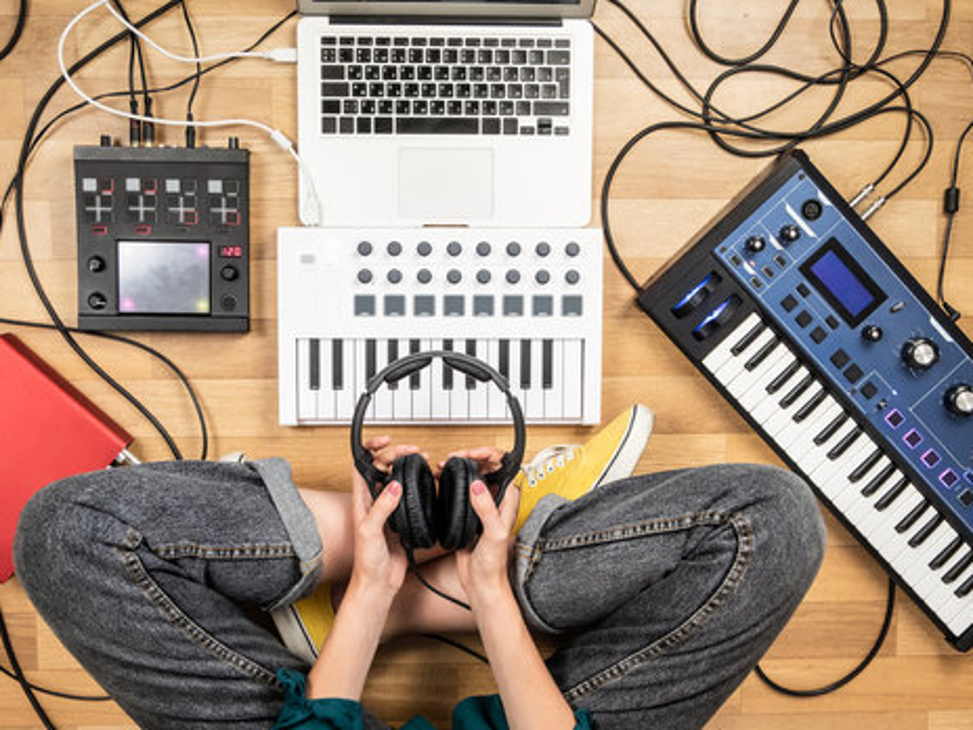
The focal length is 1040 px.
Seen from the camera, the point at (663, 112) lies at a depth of 119.1 centimeters.
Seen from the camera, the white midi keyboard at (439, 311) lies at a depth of 113.8 centimeters.
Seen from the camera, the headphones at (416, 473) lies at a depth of 98.6 centimeters.
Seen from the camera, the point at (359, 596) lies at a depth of 105.7 centimeters.
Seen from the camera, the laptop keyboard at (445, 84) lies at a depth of 114.7 centimeters.
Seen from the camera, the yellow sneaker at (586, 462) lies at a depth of 115.8 centimeters.
